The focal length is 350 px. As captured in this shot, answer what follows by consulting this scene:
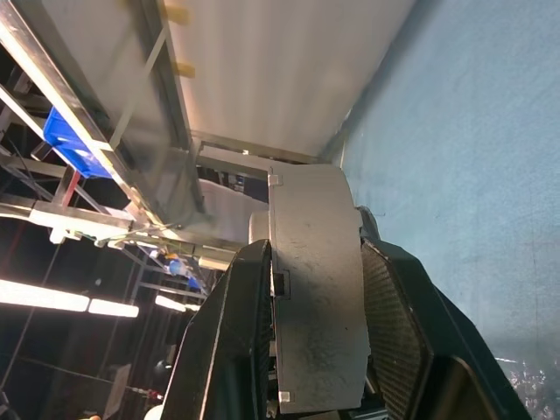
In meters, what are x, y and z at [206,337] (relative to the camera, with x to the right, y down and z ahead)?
(-0.013, 0.024, 0.064)

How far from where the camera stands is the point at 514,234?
0.21 m

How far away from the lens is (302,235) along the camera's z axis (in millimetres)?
95

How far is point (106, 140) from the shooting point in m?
0.49

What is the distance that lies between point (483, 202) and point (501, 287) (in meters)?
0.07

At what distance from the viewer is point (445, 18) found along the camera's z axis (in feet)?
1.26

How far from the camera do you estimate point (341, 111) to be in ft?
2.56

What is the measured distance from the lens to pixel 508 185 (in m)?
0.23

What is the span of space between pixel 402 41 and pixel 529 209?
0.40 metres

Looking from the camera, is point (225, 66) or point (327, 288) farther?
point (225, 66)

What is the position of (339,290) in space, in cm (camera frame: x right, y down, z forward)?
(1.7, 2.1, 9.1)

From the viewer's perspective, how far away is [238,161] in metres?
1.02

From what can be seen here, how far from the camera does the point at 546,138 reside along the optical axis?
206mm

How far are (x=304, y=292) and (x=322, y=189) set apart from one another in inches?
1.25

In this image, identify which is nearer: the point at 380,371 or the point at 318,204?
the point at 380,371

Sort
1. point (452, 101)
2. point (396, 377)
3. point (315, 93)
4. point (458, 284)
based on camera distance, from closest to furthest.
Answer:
1. point (396, 377)
2. point (458, 284)
3. point (452, 101)
4. point (315, 93)

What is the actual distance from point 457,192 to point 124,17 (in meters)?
0.50

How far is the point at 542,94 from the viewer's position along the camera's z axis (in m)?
0.22

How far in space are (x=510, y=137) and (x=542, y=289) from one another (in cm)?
10.7

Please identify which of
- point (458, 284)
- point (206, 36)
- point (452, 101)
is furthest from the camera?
point (206, 36)

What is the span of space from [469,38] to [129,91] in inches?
18.42

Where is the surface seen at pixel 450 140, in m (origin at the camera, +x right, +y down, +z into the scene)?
(0.158, -0.063, 0.312)
